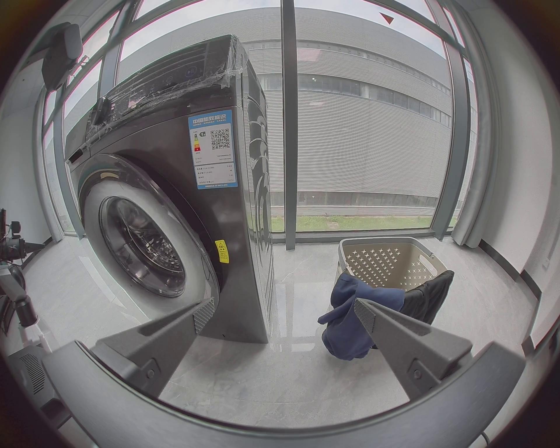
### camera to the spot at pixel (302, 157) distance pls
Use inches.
The spot at pixel (302, 157) sits about 36.5 inches away.

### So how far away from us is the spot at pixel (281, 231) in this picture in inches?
Around 45.2 inches.

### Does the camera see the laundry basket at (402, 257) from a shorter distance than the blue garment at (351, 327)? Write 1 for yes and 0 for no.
0

